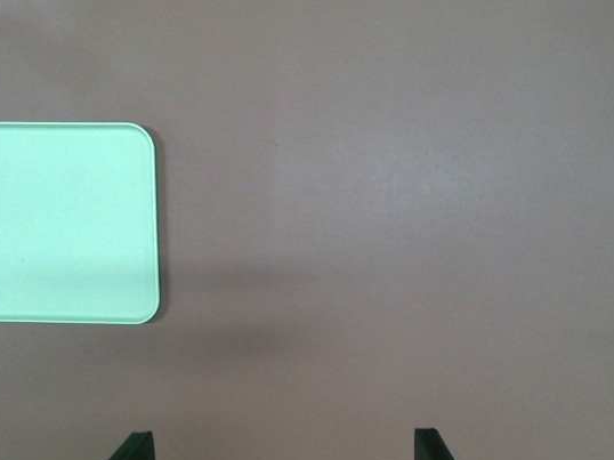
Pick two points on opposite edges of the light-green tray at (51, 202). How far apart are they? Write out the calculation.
Real size: about 26.6 cm
Edges: (53, 123), (53, 321)
Size in pixels = 321 - 123 = 198 px
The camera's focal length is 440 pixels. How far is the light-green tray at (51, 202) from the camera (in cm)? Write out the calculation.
Depth = focal length * real size / size in pixels = 440 * 26.6 / 198 = 59.1 cm
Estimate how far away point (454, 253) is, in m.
0.584
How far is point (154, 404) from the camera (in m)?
0.627
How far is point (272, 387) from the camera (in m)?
0.618
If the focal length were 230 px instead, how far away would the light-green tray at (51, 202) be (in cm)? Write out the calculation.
Depth = focal length * real size / size in pixels = 230 * 26.6 / 198 = 30.9 cm
